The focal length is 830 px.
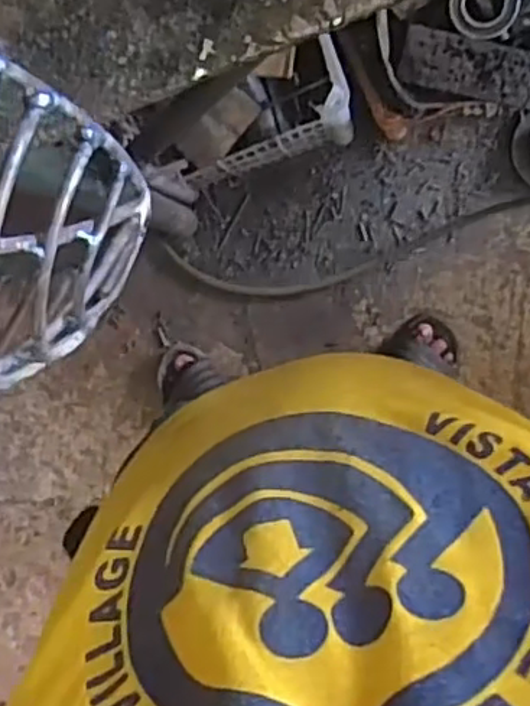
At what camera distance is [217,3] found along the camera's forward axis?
0.417 m

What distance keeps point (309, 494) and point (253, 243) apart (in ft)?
3.389

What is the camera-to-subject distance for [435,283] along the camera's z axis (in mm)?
1286

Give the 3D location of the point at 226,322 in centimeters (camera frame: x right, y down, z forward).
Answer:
(-6.2, -4.9, 133.8)

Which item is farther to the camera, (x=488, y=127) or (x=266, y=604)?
(x=488, y=127)

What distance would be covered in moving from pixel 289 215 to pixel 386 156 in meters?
0.174

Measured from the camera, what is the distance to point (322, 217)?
4.215ft

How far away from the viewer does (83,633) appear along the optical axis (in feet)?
0.965

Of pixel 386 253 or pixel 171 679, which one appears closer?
pixel 171 679

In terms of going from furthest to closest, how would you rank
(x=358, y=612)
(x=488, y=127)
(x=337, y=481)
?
(x=488, y=127)
(x=337, y=481)
(x=358, y=612)

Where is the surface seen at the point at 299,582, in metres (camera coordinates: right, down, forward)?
(0.011, 0.072, 0.266)

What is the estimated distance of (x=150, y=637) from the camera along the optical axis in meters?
0.276

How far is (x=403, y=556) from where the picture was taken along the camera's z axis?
26.6 cm

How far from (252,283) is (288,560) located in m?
1.060

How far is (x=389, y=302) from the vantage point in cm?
129.3

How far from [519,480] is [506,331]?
101.2 cm

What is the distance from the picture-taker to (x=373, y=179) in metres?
1.262

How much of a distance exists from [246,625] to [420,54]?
3.108 feet

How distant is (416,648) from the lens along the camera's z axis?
0.234m

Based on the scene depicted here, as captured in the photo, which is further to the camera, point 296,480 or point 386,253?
point 386,253

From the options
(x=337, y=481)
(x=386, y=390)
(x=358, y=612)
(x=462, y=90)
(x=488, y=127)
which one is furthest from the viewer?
(x=488, y=127)

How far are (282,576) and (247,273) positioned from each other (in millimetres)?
1065

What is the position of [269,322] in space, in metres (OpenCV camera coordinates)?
(0.007, -0.049, 1.324)
